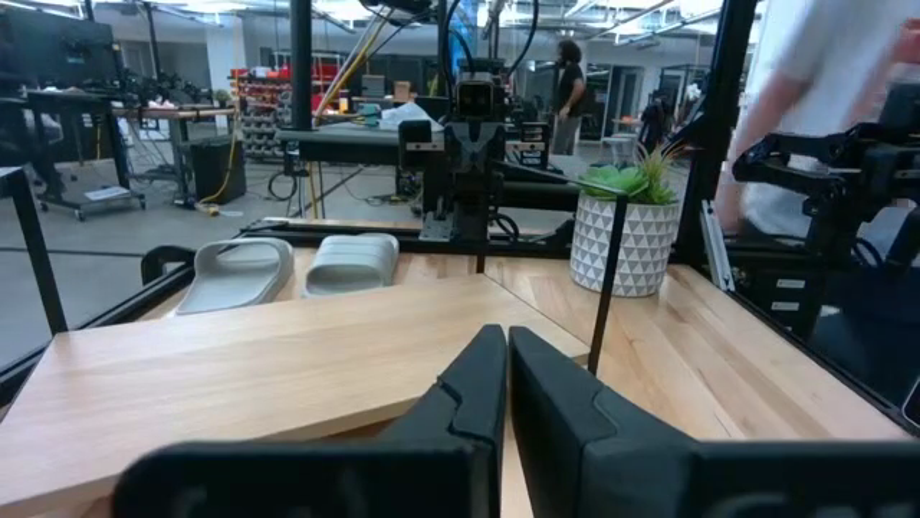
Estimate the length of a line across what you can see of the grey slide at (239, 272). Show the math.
True span ≈ 11.1 cm
Edge pixels: (194, 279), (292, 265)
Span in the image = √((292 − 194)² + (279 − 265)²) = 99 px
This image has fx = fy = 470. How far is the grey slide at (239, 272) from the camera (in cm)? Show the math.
Distance = focal length × true span / span in the image = 470 × 11.1 / 99 = 52.7 cm
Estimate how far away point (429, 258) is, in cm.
70.0
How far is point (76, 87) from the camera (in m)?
3.30
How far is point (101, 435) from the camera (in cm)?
25.9
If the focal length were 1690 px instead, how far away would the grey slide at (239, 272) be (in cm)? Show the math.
Distance = focal length × true span / span in the image = 1690 × 11.1 / 99 = 189.5 cm
